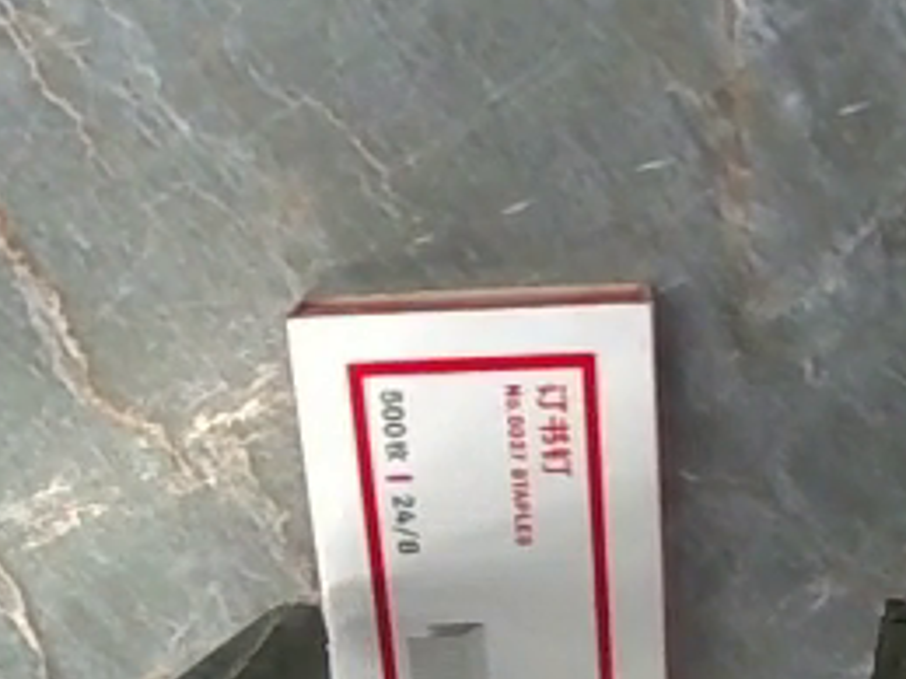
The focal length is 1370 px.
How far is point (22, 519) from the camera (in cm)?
16.5
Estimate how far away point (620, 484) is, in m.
0.152
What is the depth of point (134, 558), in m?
0.166
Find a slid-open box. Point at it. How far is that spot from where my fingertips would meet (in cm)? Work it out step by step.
Where the fingertips would meet: at (595, 639), depth ~ 14.9 cm
Slid-open box: at (477, 425), depth ~ 14.9 cm
Ahead = object depth - fingertip depth = 14.9 - 14.9 = 0.0 cm
Right of the fingertips ~ -1.3 cm
Down from the fingertips ~ -2.3 cm
Total distance = sqrt(ahead**2 + right**2 + down**2) = sqrt(0.0**2 + (-1.3)**2 + (-2.3)**2) = 2.6 cm
